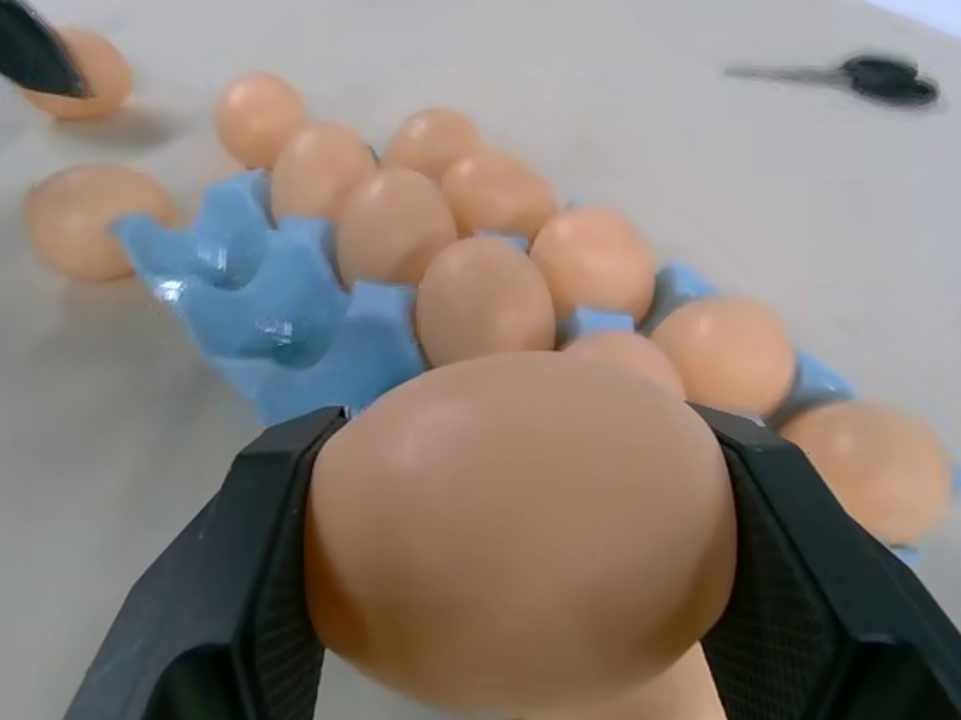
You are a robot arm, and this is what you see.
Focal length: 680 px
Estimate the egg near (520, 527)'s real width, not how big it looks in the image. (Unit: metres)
Around 0.047 metres, I'd say.
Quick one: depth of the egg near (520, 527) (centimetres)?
Somewhere near 6.8 centimetres.
